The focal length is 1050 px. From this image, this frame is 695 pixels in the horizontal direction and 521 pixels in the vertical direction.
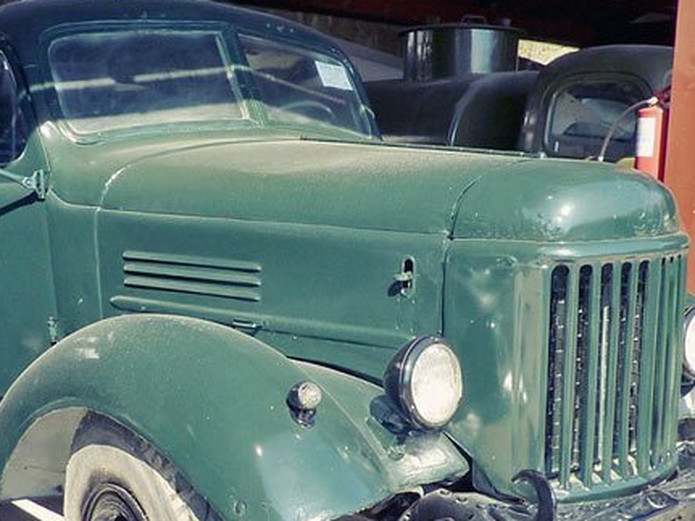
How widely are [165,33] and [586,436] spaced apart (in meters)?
2.05

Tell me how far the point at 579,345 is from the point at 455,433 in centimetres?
37

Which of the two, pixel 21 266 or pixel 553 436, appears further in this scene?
pixel 21 266

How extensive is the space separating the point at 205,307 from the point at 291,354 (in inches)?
14.2

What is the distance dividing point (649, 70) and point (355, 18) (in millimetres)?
6016

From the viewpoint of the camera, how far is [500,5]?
12062 mm

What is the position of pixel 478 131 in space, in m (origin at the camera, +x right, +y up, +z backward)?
(0.76, 0.74, -6.23)

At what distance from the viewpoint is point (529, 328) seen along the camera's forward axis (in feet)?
8.12

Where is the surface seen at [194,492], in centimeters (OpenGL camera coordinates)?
(-35, -53, -234)

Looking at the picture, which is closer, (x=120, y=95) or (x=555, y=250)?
(x=555, y=250)

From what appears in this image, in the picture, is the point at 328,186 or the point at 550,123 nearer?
the point at 328,186

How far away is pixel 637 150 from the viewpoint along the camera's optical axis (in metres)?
4.64

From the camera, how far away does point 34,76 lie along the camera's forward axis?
11.5 feet

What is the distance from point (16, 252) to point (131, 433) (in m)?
1.34

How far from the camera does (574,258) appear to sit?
249 cm

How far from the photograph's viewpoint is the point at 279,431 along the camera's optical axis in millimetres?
2226

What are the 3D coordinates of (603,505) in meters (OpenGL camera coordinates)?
(0.62, -0.60, -2.54)

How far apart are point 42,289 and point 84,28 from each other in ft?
2.97

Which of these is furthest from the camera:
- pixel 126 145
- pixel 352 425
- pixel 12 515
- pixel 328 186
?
pixel 12 515

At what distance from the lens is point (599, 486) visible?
2617mm

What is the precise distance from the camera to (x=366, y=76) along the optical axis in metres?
11.7

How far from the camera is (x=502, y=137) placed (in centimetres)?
620

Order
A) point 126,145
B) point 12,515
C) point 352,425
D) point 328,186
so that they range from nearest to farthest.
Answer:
point 352,425 → point 328,186 → point 126,145 → point 12,515
